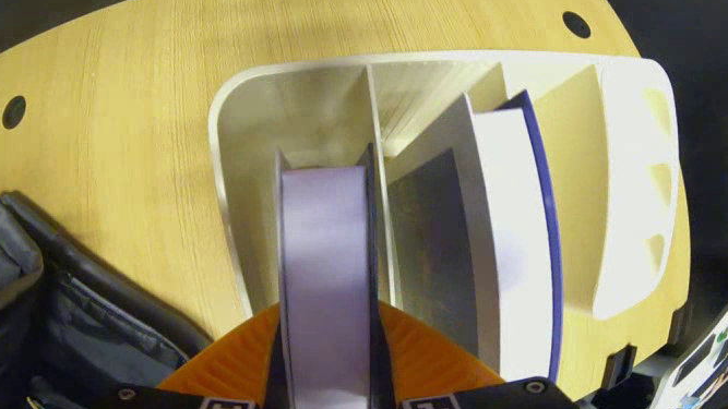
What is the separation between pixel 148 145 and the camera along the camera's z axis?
323 mm

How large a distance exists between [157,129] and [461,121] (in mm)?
329

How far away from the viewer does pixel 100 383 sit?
0.27 meters

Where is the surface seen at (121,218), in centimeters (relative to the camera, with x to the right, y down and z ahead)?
(-26.0, 2.4, 31.6)

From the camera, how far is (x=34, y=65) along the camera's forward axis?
0.30 m

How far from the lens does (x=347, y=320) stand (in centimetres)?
11.9

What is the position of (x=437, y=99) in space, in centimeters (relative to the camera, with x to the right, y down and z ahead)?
(5.1, -7.9, 22.6)

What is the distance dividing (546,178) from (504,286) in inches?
1.96

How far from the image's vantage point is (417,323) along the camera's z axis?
0.13 metres

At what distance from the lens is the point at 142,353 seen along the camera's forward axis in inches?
11.09

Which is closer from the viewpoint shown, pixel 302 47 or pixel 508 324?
pixel 508 324

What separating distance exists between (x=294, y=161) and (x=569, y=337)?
1.356ft

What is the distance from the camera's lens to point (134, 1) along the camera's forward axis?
0.33 metres

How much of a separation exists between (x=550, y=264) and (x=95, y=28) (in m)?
0.57

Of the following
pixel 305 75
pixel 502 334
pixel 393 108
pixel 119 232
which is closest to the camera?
pixel 502 334

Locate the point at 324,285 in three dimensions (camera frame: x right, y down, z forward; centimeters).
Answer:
(-1.3, 3.2, 12.0)

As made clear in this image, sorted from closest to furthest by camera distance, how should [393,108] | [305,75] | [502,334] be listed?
[502,334]
[305,75]
[393,108]

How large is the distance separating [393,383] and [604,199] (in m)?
0.21

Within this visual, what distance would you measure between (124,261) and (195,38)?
304 millimetres

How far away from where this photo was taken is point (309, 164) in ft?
1.09

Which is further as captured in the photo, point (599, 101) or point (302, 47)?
point (302, 47)

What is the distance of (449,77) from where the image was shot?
0.19 meters

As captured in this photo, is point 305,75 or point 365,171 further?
point 305,75
